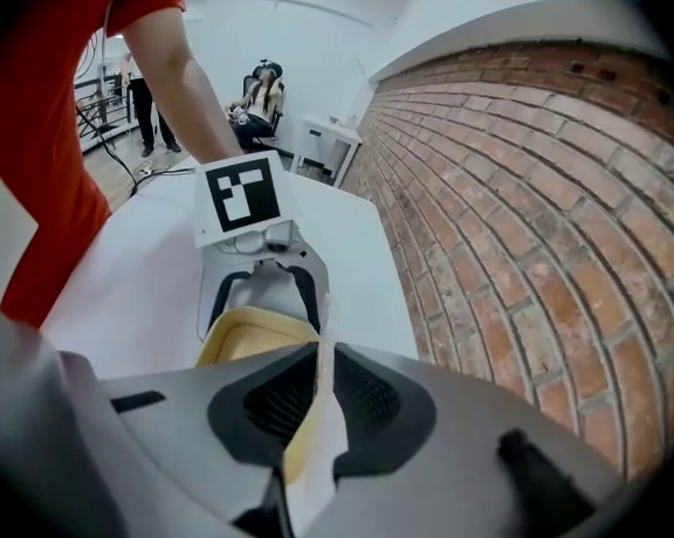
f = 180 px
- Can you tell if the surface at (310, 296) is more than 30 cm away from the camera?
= nope
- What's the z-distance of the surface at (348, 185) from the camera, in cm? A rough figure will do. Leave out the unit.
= 155
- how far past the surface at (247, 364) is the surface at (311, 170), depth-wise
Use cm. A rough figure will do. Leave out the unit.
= 223
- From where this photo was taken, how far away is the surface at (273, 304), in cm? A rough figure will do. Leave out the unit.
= 25
